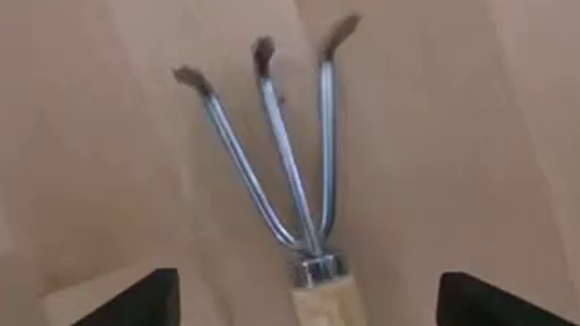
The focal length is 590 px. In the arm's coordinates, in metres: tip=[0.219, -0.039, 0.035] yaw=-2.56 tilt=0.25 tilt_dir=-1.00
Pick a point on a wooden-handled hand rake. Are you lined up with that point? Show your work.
Wooden-handled hand rake: pixel (301, 239)
Where the gripper would land: (302, 249)
Offset right in the image ≈ 0.000 m
Offset up in the image ≈ 0.002 m
Image right, in the arm's axes = (cos(yaw), sin(yaw)) = (cos(-2.56), sin(-2.56)) = (-0.836, -0.549)
Image up, in the arm's axes = (-sin(yaw), cos(yaw)) = (0.549, -0.836)
Move = offset right × image right + offset up × image up = 0.000 × (-0.836, -0.549) + 0.002 × (0.549, -0.836) = (0.001, -0.002) m
Target = tip + move = (0.219, -0.039) + (0.001, -0.002) = (0.220, -0.041) m
Length of the move = √(0.001² + (-0.002)²) = 0.002 m
Lined up (within 0.02 m)? 0.002 < 0.02, so yes
